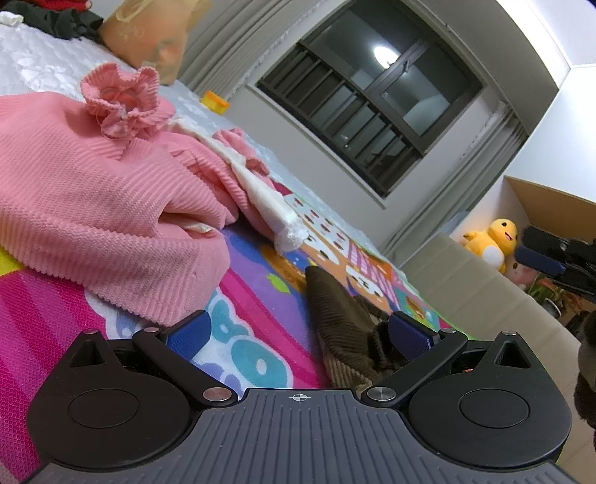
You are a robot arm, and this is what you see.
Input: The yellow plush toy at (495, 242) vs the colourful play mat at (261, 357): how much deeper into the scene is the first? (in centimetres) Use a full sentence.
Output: The offset in depth of the yellow plush toy at (495, 242) relative to the colourful play mat at (261, 357) is 106.4 cm.
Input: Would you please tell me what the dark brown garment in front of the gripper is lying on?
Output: A colourful printed mat
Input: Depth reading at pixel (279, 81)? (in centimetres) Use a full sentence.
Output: Pixel (279, 81) sits 195.7 cm from the camera.
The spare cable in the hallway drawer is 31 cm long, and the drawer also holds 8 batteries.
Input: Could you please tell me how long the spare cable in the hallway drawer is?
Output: The spare cable is 31 cm long.
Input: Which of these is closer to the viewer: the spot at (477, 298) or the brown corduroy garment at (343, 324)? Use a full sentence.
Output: Comparing the spot at (477, 298) with the brown corduroy garment at (343, 324), the nearer to the camera is the brown corduroy garment.
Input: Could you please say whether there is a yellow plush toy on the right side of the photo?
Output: Yes, there is.
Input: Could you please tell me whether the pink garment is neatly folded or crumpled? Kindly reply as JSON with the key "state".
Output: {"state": "crumpled"}
